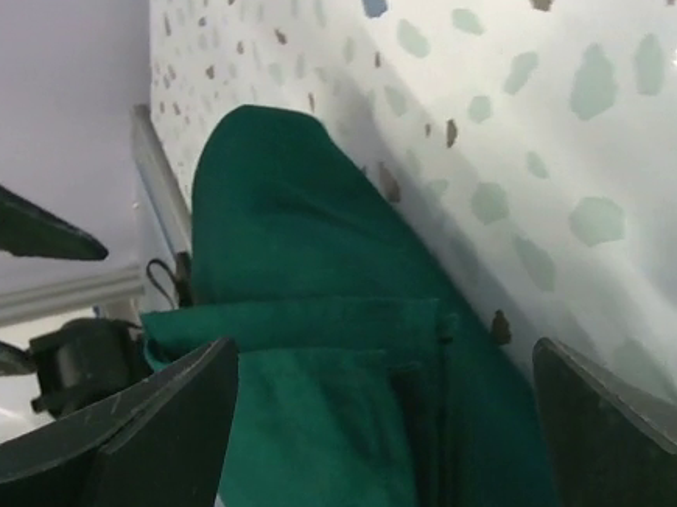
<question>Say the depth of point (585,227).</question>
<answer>17.1 centimetres.</answer>
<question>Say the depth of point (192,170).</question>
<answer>55.5 centimetres.</answer>
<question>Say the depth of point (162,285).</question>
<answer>70.3 centimetres.</answer>
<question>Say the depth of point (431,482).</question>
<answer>15.2 centimetres.</answer>
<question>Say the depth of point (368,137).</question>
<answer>27.1 centimetres.</answer>
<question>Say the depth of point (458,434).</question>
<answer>16.0 centimetres.</answer>
